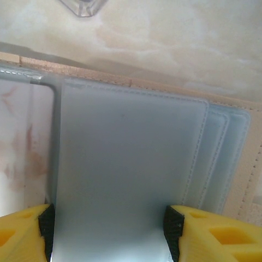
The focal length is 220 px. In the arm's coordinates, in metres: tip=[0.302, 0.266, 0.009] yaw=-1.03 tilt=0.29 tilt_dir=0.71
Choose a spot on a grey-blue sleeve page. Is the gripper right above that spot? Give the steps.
Grey-blue sleeve page: at (116, 153)
Spot straight below the gripper: (112, 214)
Offset right in the picture ≈ 0.003 m
Offset up in the picture ≈ 0.030 m
Picture right, in the arm's axes = (cos(yaw), sin(yaw)) = (cos(-1.03), sin(-1.03)) = (0.515, -0.857)
Picture up, in the arm's axes = (-sin(yaw), cos(yaw)) = (0.857, 0.515)
Move = offset right × picture right + offset up × picture up = 0.003 × (0.515, -0.857) + 0.030 × (0.857, 0.515) = (0.027, 0.013) m
Target = tip + move = (0.302, 0.266) + (0.027, 0.013) = (0.329, 0.279) m
Length of the move = √(0.027² + 0.013²) = 0.030 m
Lined up (within 0.02 m)? 0.030 ≥ 0.02, so no
